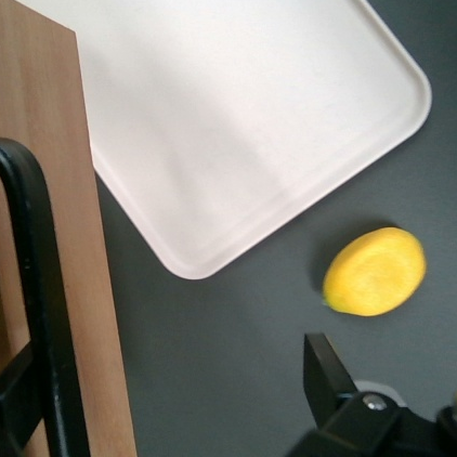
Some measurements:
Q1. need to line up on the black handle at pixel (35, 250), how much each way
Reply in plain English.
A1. Needs 3.9 centimetres to the left and 4.2 centimetres up to point at the black handle at pixel (35, 250).

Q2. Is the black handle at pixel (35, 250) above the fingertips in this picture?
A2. Yes.

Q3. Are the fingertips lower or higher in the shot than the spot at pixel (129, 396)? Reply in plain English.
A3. In the shot, the fingertips appear higher than the spot at pixel (129, 396).

